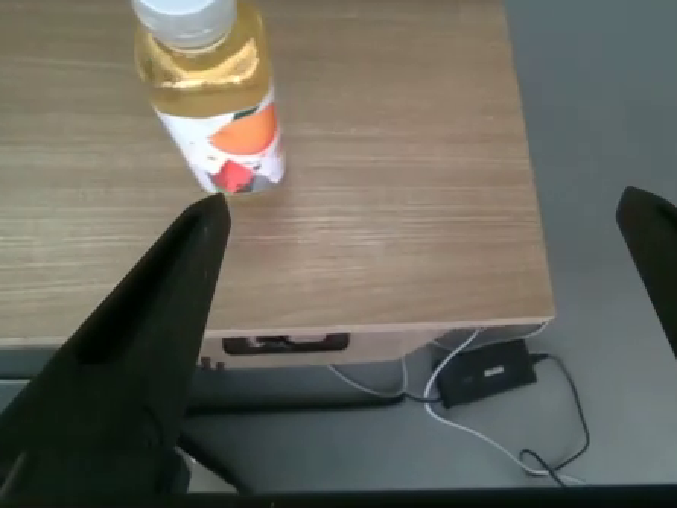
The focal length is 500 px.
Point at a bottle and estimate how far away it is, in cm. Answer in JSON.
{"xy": [203, 43], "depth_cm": 20.6}
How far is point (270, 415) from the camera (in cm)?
98.8
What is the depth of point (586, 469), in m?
1.04
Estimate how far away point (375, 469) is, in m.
0.99
